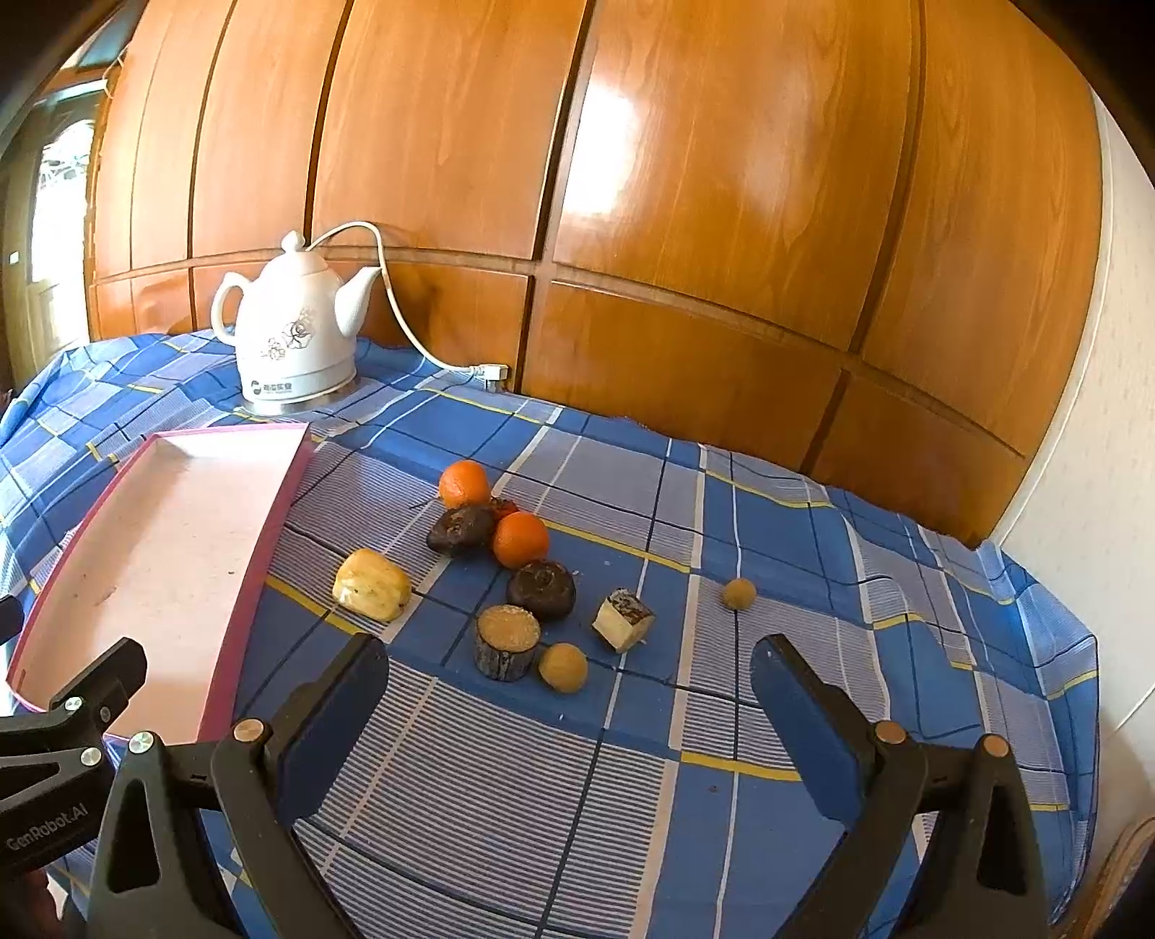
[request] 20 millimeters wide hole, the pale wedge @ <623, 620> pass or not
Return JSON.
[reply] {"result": false}
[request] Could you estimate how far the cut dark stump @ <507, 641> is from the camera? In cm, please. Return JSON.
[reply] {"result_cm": 22.0}
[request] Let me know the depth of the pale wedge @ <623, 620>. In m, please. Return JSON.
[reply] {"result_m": 0.245}
